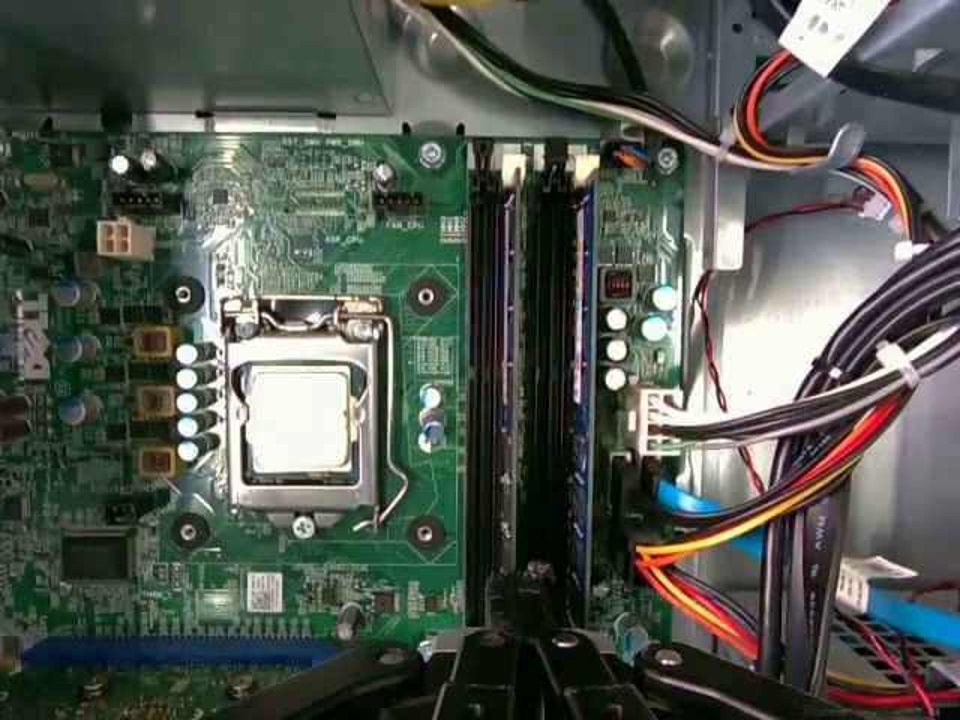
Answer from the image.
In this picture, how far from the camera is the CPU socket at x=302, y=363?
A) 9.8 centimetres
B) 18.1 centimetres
B)
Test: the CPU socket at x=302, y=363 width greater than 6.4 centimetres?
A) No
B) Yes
A)
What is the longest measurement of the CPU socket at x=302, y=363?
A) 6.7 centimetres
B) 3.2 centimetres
A)
